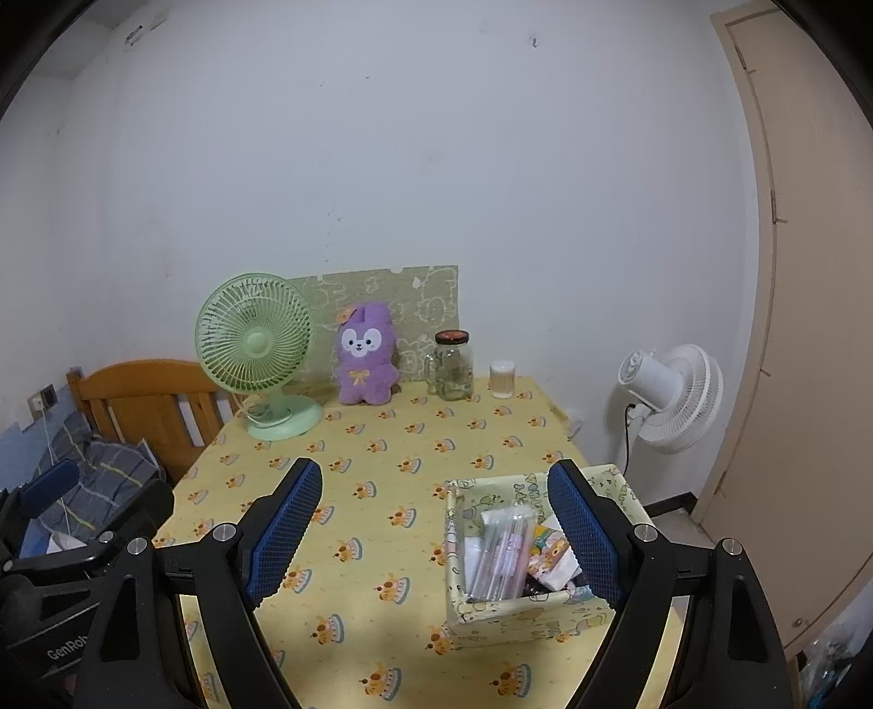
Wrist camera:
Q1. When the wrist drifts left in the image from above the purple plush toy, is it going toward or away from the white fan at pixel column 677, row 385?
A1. away from

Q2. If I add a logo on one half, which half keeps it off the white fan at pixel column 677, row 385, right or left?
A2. left

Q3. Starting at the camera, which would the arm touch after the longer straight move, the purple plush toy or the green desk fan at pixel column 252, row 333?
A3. the purple plush toy

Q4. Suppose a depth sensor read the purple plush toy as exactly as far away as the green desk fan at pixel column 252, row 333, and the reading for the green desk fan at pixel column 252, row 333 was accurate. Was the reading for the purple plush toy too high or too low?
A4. too low

